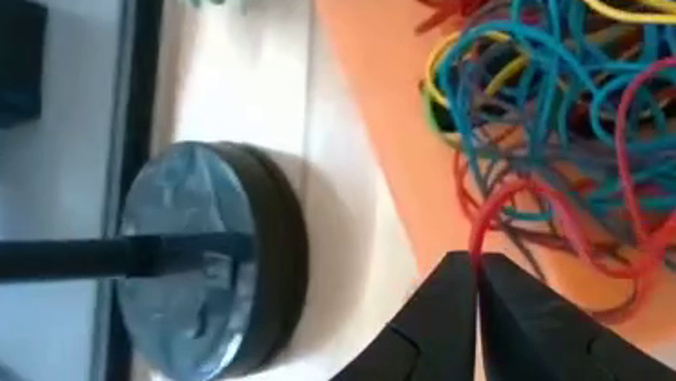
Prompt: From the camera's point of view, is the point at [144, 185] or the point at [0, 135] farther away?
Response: The point at [0, 135].

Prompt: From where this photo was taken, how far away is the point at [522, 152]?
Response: 182 mm.

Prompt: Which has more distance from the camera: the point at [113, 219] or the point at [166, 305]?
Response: The point at [113, 219].

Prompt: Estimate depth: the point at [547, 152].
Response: 176 mm.

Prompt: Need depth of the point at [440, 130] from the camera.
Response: 198 mm.

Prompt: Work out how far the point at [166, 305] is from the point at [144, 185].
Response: 66 mm.

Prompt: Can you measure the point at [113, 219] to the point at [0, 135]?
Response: 2579 mm.

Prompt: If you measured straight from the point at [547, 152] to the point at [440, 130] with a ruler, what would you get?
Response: 38 mm.

